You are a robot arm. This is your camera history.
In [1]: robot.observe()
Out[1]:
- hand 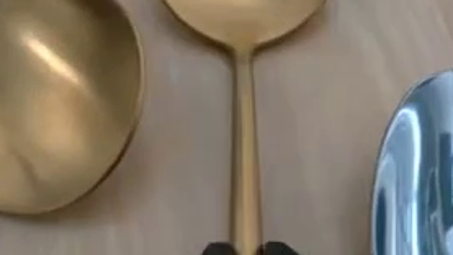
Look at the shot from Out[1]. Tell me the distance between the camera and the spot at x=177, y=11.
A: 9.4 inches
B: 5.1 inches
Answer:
B
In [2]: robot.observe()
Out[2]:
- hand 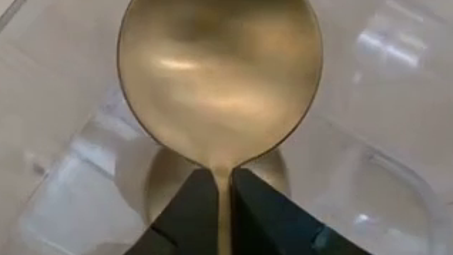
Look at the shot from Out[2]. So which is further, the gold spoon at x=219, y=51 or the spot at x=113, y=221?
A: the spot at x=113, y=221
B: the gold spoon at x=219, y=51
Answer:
A
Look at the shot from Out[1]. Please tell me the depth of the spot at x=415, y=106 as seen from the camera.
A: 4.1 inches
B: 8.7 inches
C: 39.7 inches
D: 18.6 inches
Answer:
A
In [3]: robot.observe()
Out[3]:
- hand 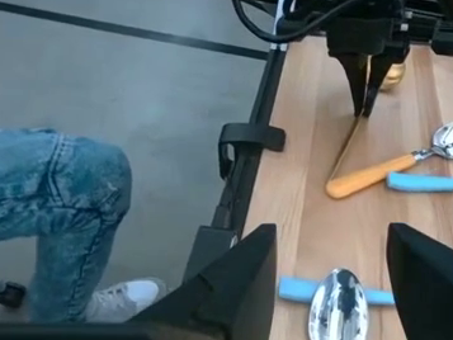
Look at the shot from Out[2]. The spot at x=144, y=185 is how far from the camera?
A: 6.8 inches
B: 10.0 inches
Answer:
A
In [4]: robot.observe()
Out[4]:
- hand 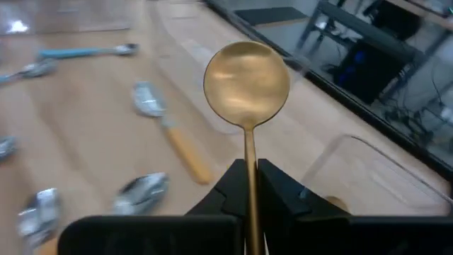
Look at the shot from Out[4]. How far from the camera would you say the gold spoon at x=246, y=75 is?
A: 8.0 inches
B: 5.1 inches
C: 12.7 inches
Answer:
B
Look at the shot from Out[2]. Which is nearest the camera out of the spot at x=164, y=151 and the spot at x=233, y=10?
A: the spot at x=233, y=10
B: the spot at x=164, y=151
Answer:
A
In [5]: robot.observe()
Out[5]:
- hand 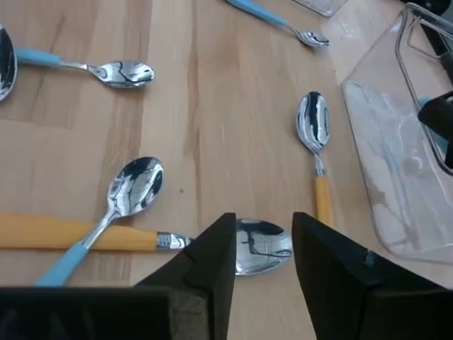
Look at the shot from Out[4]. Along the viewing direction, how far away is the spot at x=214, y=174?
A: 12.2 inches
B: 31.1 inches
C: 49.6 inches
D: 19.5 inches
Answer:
A
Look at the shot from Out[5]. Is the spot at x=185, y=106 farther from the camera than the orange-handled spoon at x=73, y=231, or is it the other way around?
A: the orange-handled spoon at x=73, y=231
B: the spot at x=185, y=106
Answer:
B
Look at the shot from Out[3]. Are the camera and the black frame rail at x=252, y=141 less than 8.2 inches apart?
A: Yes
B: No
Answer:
B
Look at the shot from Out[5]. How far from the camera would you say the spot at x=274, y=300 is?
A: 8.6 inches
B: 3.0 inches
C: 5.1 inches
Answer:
A
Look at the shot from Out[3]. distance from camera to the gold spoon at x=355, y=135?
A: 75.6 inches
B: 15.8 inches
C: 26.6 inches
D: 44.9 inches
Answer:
B
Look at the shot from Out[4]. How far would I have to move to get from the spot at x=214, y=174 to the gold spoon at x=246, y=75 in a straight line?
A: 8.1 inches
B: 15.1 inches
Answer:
A
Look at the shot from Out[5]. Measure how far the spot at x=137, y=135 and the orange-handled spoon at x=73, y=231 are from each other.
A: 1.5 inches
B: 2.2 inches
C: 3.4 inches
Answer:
C
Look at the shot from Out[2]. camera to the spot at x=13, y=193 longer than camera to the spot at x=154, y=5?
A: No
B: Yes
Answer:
B
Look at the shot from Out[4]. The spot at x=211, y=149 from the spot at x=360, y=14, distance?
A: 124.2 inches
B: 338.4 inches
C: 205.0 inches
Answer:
A
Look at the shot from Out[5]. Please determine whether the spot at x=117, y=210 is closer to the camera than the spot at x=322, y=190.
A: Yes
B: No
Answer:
A
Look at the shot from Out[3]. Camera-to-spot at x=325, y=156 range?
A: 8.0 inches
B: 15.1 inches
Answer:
B
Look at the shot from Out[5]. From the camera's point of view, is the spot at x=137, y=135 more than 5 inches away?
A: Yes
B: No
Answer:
A
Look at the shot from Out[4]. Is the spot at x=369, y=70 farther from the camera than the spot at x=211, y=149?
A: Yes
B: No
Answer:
A
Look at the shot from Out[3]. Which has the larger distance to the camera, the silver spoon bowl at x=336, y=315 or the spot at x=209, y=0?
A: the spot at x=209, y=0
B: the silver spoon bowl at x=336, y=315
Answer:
A
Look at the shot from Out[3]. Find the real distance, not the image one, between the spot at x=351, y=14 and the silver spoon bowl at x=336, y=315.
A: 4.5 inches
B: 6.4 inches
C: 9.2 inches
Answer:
C
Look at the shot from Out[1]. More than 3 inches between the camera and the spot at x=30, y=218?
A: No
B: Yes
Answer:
B
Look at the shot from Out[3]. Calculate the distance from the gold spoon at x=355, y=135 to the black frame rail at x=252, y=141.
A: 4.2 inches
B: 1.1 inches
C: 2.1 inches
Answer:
A
